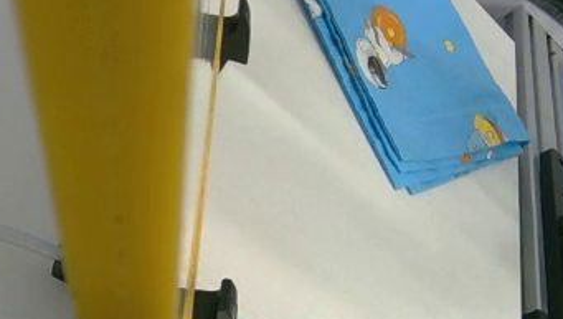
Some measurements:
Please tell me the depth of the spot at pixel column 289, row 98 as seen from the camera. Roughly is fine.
16 in.
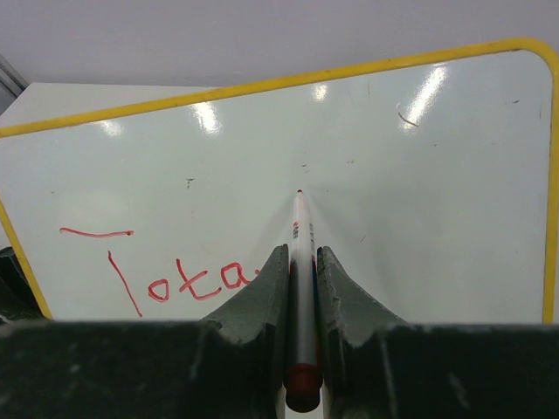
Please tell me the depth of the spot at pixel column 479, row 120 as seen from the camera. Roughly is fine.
8 in.
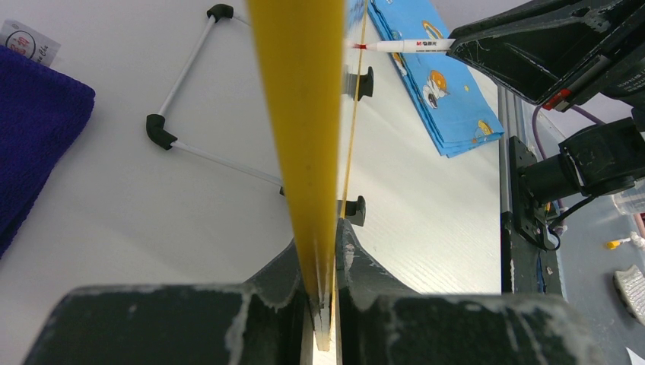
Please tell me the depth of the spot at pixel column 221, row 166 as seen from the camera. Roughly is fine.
9 in.
